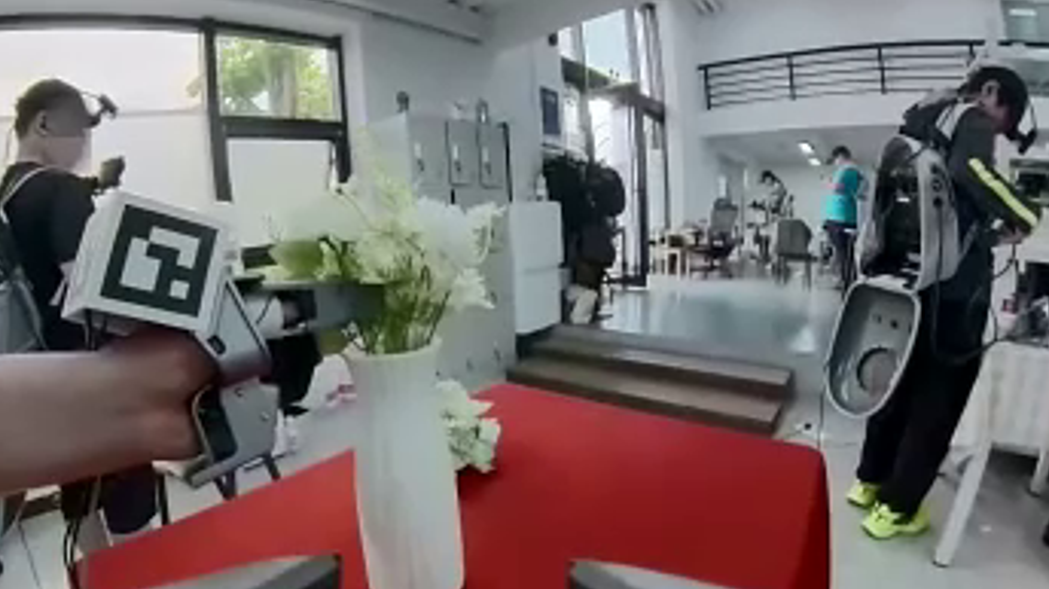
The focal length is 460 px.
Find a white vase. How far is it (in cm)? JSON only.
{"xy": [410, 498], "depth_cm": 35.1}
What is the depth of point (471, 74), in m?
3.539
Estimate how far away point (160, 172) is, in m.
2.385
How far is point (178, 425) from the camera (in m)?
0.246
